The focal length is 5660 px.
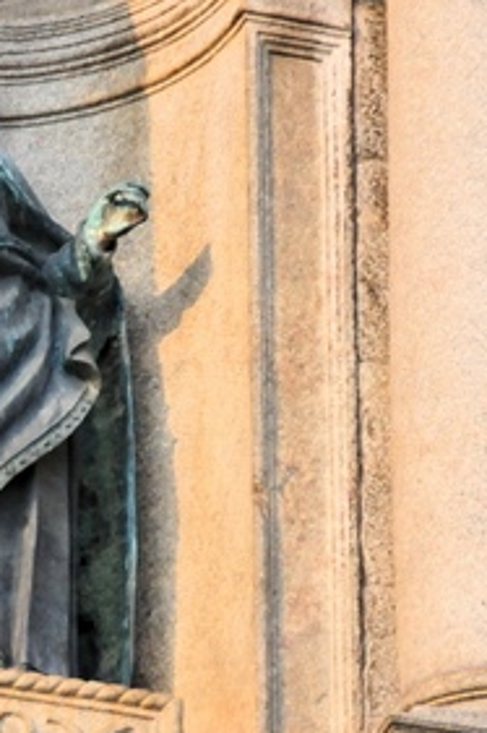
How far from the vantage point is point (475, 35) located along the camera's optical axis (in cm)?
1398

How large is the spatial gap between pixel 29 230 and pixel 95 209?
337 millimetres

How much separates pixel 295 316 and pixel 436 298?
0.59m

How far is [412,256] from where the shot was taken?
45.2 feet

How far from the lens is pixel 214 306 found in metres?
14.3

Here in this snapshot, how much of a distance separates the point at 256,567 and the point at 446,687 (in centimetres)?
79

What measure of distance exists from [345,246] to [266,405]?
50cm

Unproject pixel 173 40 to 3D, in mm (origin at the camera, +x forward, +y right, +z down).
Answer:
(14785, -184, -850)

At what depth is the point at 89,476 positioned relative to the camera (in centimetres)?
1416

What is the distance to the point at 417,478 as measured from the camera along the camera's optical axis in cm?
1352

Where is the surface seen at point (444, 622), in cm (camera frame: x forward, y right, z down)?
(1330, 47, 60)

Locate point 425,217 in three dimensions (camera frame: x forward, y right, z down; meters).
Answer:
(13.78, 0.44, -0.36)

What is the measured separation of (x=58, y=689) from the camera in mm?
13446

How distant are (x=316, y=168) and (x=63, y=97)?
0.88 metres

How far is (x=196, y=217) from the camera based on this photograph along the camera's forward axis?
47.7 feet

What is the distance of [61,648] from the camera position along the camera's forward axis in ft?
45.2

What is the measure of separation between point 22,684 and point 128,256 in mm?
1624

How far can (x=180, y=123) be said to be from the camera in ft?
48.3
